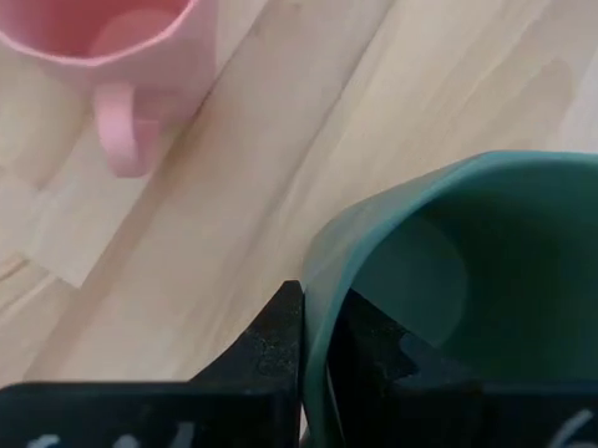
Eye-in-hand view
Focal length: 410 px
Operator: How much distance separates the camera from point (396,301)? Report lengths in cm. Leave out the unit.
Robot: 16.9
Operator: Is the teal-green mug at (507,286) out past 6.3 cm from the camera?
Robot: Yes.
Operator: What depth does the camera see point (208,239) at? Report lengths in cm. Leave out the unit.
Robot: 22.2
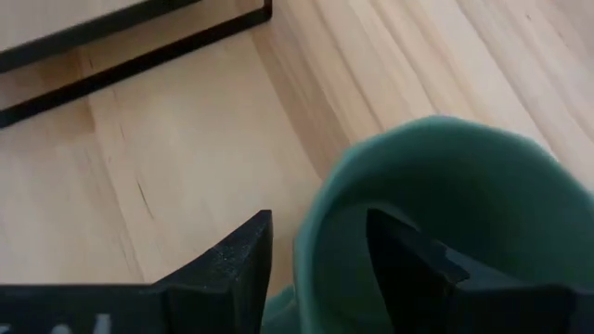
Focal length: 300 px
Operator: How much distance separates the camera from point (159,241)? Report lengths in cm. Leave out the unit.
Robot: 16.6
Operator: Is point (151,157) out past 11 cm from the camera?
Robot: Yes.
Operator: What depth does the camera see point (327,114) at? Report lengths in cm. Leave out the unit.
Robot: 18.7
